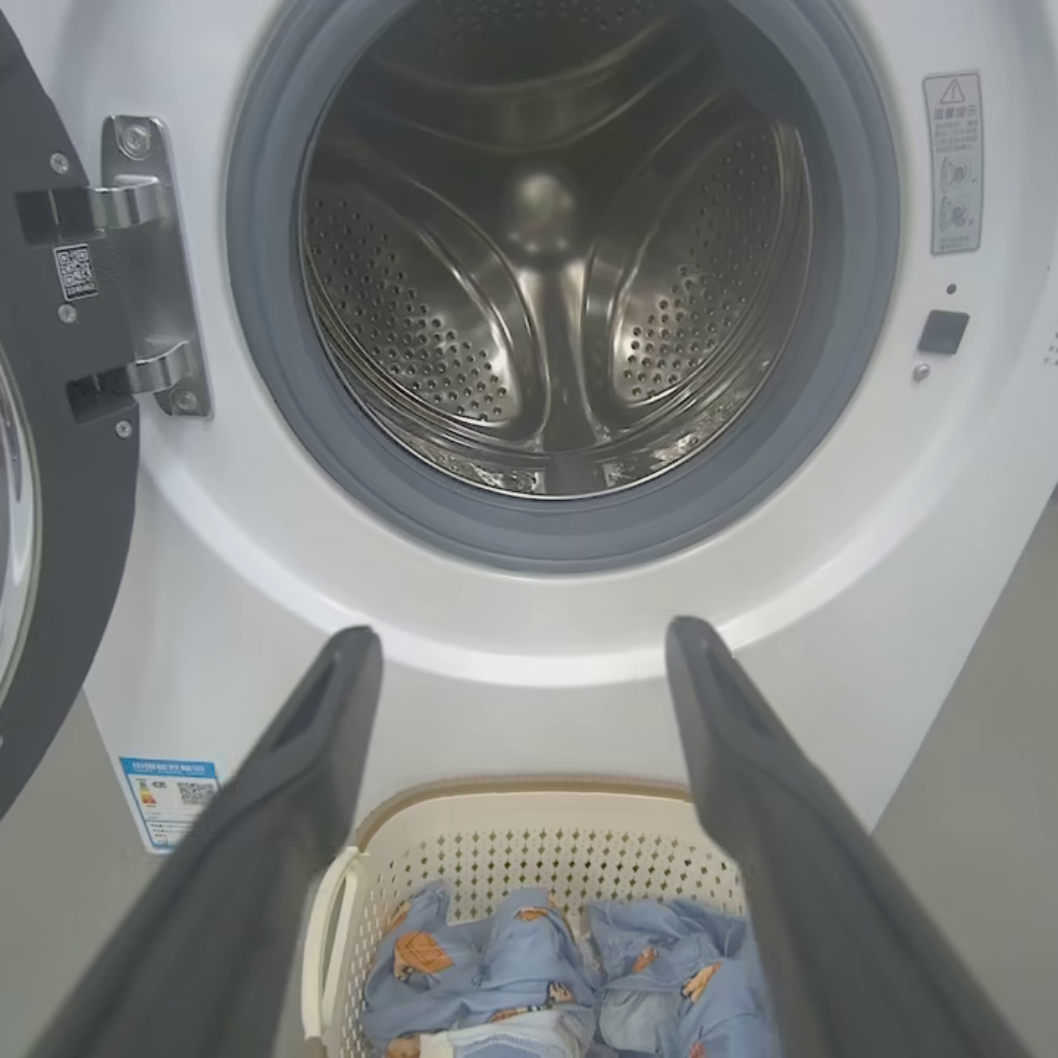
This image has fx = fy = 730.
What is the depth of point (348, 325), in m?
0.380
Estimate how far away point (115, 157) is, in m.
0.305
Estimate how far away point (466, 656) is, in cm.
46.9
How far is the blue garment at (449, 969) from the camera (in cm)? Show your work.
Actual span ≈ 13.5 cm
Opposite edges: (373, 966), (588, 976)
Apparent span = √((588 − 373)² + (976 − 966)²) = 215 px
Depth = focal length × actual span ÷ apparent span = 730 × 13.5 ÷ 215 = 45.8 cm
